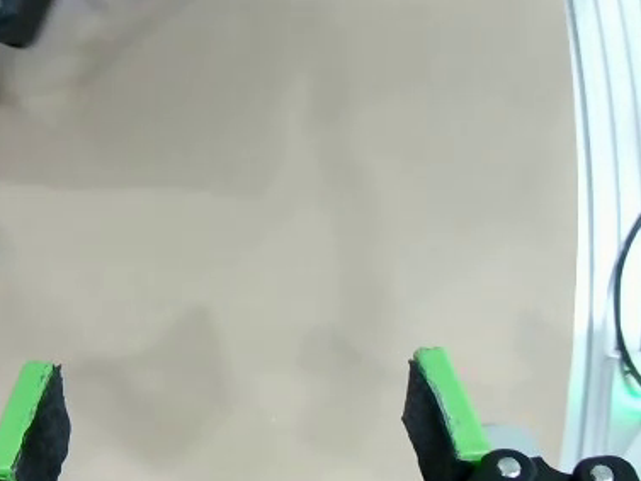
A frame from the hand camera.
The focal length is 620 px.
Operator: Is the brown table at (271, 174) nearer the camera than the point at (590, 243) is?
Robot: Yes.
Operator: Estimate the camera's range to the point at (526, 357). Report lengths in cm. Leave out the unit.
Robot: 28.7
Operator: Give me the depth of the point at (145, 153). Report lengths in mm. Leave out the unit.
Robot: 257
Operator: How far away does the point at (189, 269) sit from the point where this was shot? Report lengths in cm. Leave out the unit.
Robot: 25.8
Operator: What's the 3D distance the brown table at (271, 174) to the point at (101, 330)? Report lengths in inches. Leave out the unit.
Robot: 3.9
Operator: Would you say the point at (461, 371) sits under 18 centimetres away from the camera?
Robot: No.
